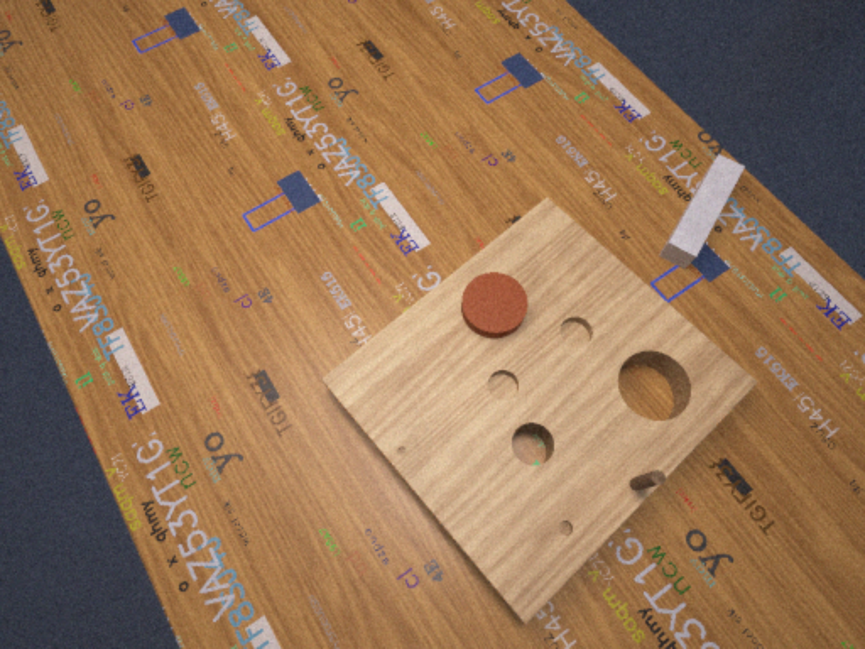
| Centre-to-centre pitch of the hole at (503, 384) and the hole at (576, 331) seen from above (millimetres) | 62 |
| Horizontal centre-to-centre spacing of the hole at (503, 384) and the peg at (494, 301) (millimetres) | 53 |
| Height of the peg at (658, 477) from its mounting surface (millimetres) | 37 |
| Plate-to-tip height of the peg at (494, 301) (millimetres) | 11 |
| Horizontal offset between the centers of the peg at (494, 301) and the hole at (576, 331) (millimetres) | 57 |
